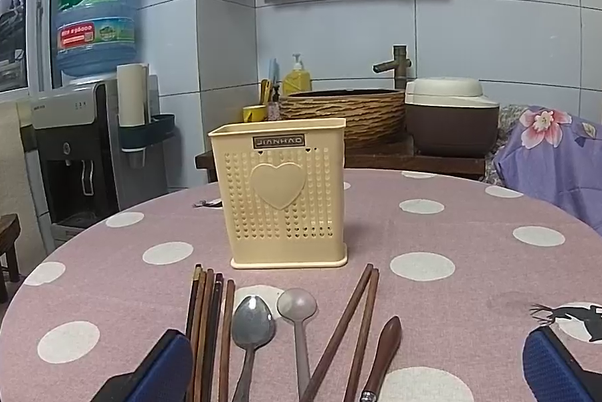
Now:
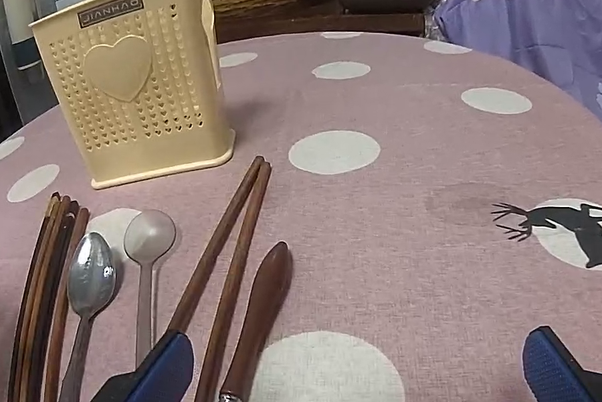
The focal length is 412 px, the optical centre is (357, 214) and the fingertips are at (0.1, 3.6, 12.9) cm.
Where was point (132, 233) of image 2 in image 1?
[282, 301]
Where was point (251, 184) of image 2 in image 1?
[366, 281]
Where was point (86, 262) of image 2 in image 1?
[255, 315]
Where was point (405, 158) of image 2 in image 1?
[472, 276]
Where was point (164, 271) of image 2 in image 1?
[309, 329]
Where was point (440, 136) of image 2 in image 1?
[497, 262]
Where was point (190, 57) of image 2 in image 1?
[332, 187]
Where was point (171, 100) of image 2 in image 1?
[312, 214]
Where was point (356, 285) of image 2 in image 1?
[443, 345]
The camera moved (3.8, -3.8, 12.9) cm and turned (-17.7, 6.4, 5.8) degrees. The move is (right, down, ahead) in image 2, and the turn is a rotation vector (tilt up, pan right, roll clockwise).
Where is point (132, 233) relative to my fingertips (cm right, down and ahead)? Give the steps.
In image 1: (282, 301)
Lens distortion: too large to triangulate
Estimated depth ≈ 23.3 cm
Right of the camera ≈ -14.3 cm
Down from the camera ≈ 1.2 cm
From the fingertips = (right, down, depth) − fingertips = (-14.3, 1.2, 23.3) − (0.1, 3.6, 12.9) = (-14.4, -2.4, 10.4) cm
Would the fingertips close on that exact spot? no
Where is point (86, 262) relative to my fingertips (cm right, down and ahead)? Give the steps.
In image 1: (255, 315)
Lens distortion: too large to triangulate
Estimated depth ≈ 20.3 cm
Right of the camera ≈ -15.9 cm
Down from the camera ≈ 2.9 cm
From the fingertips = (right, down, depth) − fingertips = (-15.9, 2.9, 20.3) − (0.1, 3.6, 12.9) = (-16.0, -0.7, 7.4) cm
Would the fingertips close on that exact spot? no
